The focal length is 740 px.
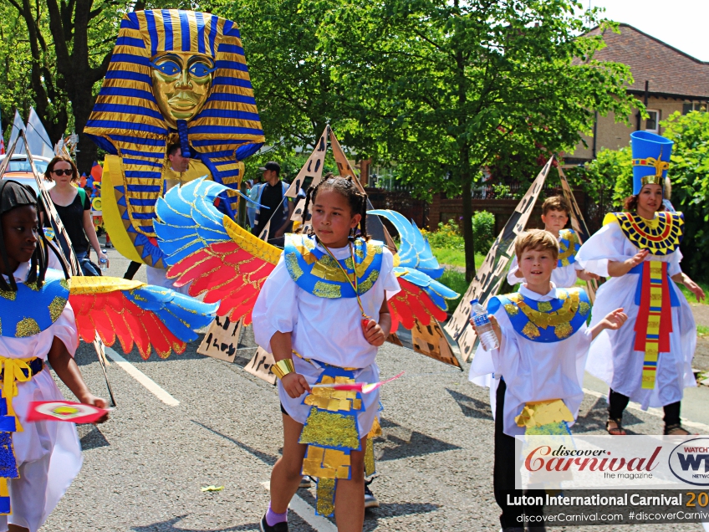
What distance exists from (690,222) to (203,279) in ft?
33.8

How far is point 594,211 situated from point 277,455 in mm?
15047

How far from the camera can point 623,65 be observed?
11.0 metres

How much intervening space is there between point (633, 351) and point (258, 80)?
47.9 feet

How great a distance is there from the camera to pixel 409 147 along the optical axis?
1095 cm

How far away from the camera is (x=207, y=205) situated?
14.4ft

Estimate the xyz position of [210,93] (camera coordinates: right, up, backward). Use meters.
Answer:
(-1.39, 1.66, -7.12)

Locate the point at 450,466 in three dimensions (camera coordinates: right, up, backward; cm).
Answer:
(55, -116, -431)

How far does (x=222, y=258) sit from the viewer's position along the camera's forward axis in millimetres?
4204

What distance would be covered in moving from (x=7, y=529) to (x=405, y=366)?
4519 millimetres

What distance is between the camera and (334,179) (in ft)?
10.2

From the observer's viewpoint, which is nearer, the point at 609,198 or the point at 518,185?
the point at 609,198

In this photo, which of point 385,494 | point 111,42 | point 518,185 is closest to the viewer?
point 385,494

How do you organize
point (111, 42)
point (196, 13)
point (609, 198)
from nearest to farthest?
point (196, 13) → point (609, 198) → point (111, 42)

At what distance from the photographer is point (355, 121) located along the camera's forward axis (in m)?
12.4

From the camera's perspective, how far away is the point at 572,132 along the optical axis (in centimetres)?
1053

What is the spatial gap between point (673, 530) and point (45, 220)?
4.53 meters

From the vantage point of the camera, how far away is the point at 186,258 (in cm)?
427

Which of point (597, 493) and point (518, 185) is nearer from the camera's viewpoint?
point (597, 493)

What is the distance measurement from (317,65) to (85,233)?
11.6m

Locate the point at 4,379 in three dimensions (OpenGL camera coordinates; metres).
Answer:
(-1.26, -0.41, -2.66)

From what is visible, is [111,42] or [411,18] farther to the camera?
[111,42]

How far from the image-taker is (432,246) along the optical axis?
19206 mm
